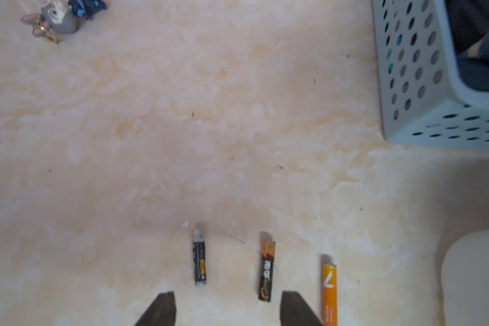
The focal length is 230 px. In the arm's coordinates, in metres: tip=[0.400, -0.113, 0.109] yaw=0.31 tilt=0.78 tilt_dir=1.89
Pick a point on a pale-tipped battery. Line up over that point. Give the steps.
Pale-tipped battery: pixel (201, 227)
Spot straight below the gripper: (228, 279)
Gap right in the image: about -0.024 m
Gap up in the image: about 0.040 m
Image right, in the arm's axes = (cos(yaw), sin(yaw)) = (cos(0.31), sin(0.31)) = (0.952, 0.305)
Image up, in the arm's axes = (-sin(yaw), cos(yaw)) = (-0.305, 0.952)
Move = gap right * image right + gap up * image up = -0.024 * (0.952, 0.305) + 0.040 * (-0.305, 0.952) = (-0.035, 0.031) m
Goal = tip + move = (0.400, -0.113) + (-0.035, 0.031) = (0.365, -0.082) m
Distance to move = sqrt((-0.035)^2 + 0.031^2) = 0.047 m
Lined up before moving (within 0.02 m)? 0.047 >= 0.02, so no
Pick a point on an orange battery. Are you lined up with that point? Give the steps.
Orange battery: pixel (330, 305)
Spot straight below the gripper: (228, 279)
Gap right in the image: about 0.079 m
Gap up in the image: about -0.017 m
Image right, in the arm's axes = (cos(yaw), sin(yaw)) = (cos(0.31), sin(0.31)) = (0.952, 0.305)
Image up, in the arm's axes = (-sin(yaw), cos(yaw)) = (-0.305, 0.952)
Move = gap right * image right + gap up * image up = 0.079 * (0.952, 0.305) + (-0.017) * (-0.305, 0.952) = (0.080, 0.008) m
Goal = tip + move = (0.400, -0.113) + (0.080, 0.008) = (0.480, -0.105) m
Distance to move = sqrt(0.080^2 + 0.008^2) = 0.080 m
Lined up (within 0.02 m)? 0.080 >= 0.02, so no
